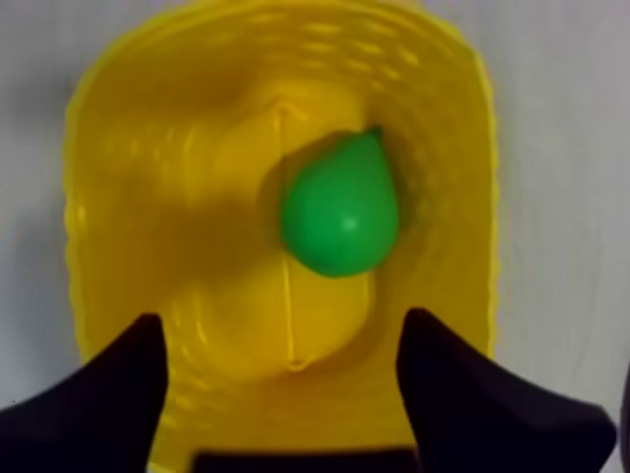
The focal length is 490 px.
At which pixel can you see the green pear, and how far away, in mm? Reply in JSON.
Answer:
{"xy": [340, 203], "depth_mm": 228}

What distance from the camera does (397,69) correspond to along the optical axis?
22.5cm

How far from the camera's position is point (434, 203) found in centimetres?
23.5

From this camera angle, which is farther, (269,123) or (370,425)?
(269,123)

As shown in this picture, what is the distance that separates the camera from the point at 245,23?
7.88 inches

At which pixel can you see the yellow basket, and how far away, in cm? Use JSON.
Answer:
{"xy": [156, 189], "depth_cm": 25.8}

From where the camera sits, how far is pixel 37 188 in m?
0.299

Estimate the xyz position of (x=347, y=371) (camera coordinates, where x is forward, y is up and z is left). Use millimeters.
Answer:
(286, -81, -20)

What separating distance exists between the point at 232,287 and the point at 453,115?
0.535ft

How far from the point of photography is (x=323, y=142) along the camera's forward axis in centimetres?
27.7

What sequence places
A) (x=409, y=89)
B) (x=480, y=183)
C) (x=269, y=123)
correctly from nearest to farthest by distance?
(x=480, y=183) < (x=409, y=89) < (x=269, y=123)

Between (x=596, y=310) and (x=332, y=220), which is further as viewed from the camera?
(x=596, y=310)

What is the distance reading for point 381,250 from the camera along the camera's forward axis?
0.790ft

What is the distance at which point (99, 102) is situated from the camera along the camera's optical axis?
0.190 m

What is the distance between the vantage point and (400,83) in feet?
0.755

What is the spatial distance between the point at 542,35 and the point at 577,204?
115 mm

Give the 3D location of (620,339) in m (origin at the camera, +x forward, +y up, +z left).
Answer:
(0.302, -0.074, -0.227)

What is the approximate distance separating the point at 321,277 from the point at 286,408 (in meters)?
0.080

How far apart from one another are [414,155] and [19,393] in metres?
0.335
